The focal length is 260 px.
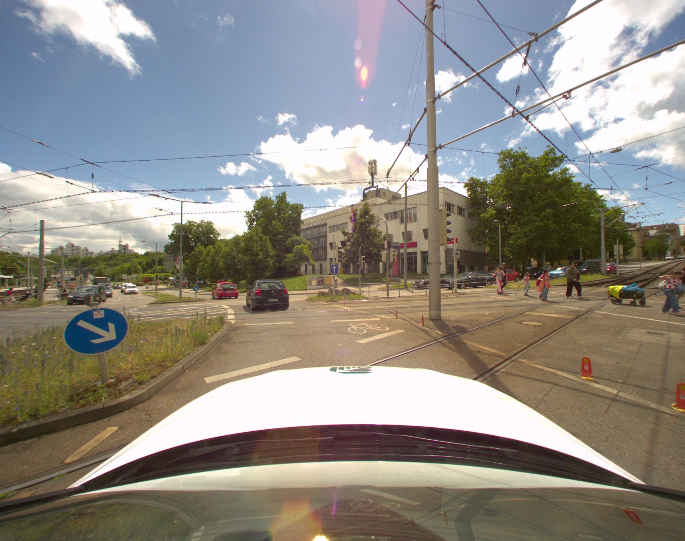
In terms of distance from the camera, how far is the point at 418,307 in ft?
37.4

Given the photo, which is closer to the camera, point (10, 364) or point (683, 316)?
point (10, 364)

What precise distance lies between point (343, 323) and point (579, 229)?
160 feet

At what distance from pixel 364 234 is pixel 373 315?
24450mm

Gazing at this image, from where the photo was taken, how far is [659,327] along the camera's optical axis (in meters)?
6.18

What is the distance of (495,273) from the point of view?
591 inches

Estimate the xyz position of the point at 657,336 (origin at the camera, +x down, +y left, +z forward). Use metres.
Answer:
(1.43, -6.68, 5.52)

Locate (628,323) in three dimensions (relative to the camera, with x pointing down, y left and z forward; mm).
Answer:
(1409, -7316, 6677)

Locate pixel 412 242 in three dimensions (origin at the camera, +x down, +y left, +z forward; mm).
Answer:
(-3969, -9918, 38891)

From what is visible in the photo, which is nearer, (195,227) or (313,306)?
(313,306)

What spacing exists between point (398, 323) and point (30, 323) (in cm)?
1627

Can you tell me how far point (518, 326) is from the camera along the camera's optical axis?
6792 millimetres

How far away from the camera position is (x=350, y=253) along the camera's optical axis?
32502 mm

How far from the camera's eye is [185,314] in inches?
496

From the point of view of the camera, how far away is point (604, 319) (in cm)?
728

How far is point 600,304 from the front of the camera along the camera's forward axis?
32.7ft

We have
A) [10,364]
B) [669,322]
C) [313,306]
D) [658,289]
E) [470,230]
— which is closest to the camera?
[10,364]

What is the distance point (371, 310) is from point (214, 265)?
4568 cm

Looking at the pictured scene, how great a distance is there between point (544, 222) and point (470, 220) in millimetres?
11022

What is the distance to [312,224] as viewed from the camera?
240 ft

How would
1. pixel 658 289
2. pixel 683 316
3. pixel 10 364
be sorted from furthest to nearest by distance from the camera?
pixel 658 289, pixel 683 316, pixel 10 364

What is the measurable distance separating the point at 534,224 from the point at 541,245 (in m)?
3.30

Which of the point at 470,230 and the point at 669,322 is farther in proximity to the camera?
the point at 470,230
